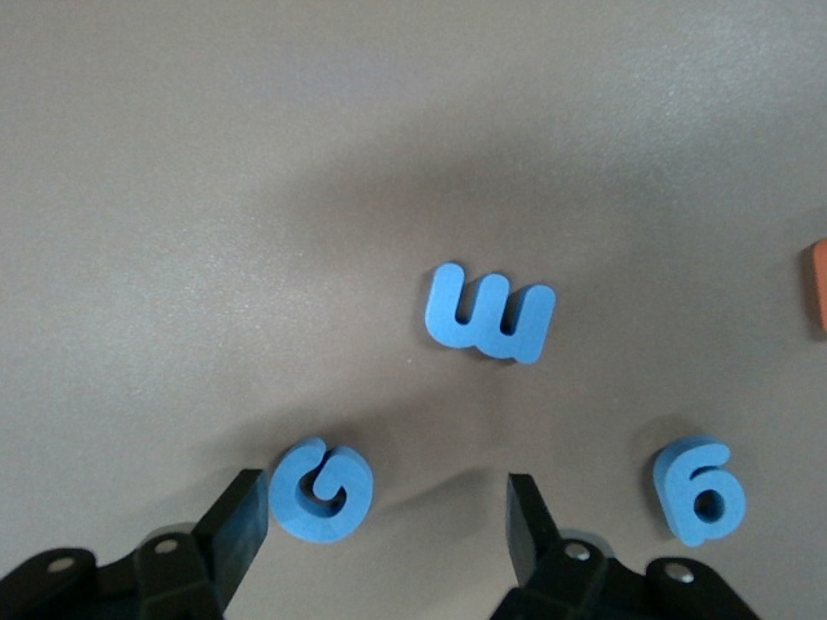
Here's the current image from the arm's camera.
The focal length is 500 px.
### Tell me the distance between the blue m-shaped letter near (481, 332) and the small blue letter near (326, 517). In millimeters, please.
76 millimeters

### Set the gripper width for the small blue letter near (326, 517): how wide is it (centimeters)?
3 centimeters

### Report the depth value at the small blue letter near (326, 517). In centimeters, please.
16 centimeters

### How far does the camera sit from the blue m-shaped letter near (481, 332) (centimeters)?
15 centimeters

